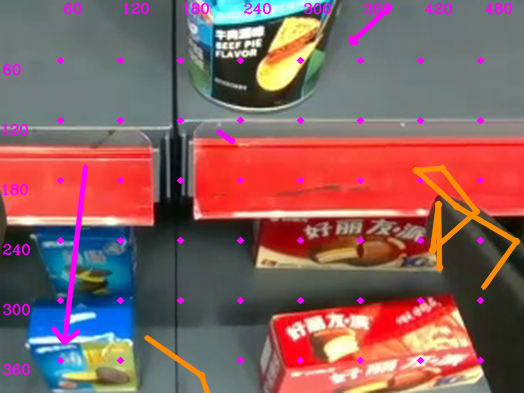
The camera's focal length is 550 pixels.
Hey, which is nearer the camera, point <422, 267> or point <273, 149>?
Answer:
point <273, 149>
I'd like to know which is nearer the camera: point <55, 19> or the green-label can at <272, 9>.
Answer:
green-label can at <272, 9>
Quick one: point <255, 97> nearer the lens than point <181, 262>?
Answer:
yes
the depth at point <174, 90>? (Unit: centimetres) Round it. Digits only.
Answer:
27
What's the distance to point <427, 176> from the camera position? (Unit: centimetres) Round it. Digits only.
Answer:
27
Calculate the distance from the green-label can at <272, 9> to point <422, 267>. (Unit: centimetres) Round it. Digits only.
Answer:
47
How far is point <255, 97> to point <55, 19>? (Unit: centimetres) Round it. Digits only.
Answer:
14
